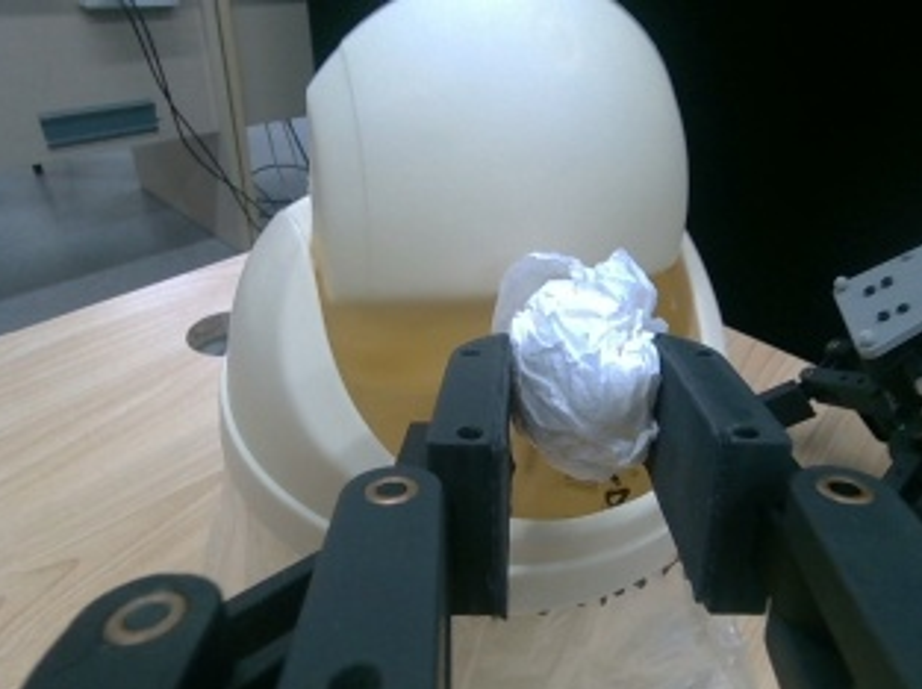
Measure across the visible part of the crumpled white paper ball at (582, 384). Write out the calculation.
Real size ≈ 3.9 cm
Edges: (577, 256), (586, 480)
Apparent size = sqrt((586 - 577)^2 + (480 - 256)^2) = 224 px
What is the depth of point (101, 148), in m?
1.248
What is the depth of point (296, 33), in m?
1.418
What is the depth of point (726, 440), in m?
0.074
